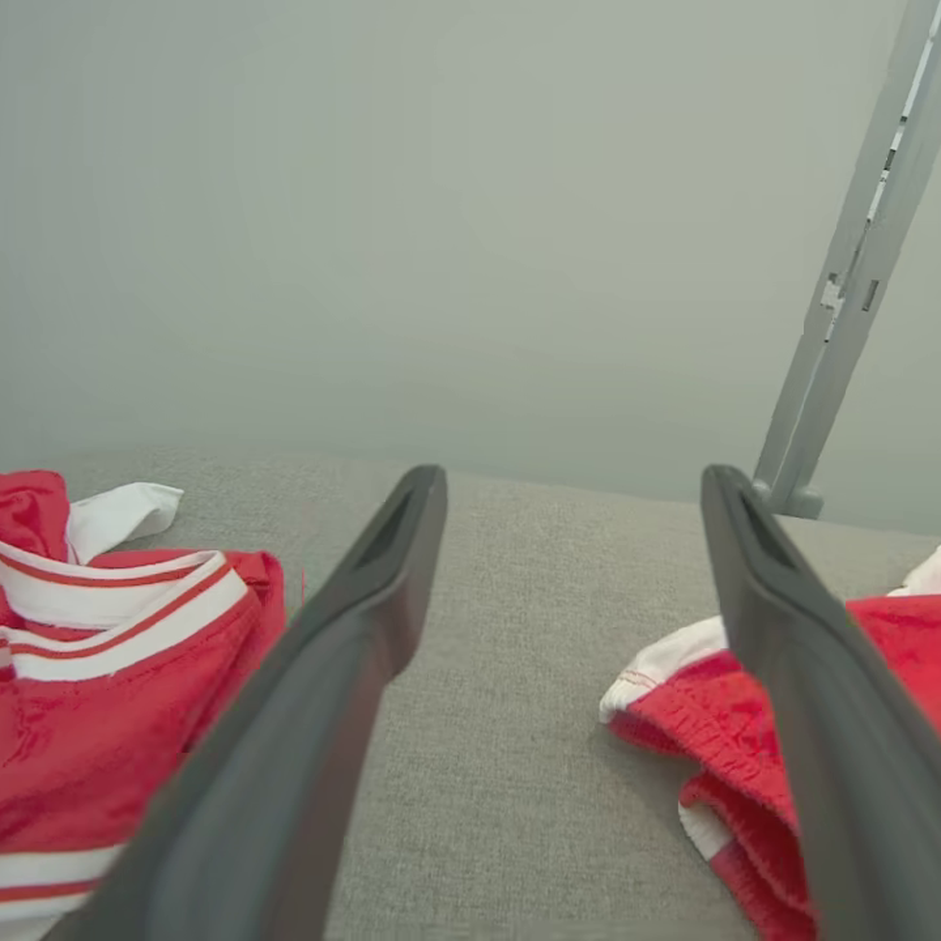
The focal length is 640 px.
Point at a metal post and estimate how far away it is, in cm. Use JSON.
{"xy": [933, 50], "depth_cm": 60.2}
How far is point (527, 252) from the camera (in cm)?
67.5
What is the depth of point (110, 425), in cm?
74.7
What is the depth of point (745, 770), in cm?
21.0
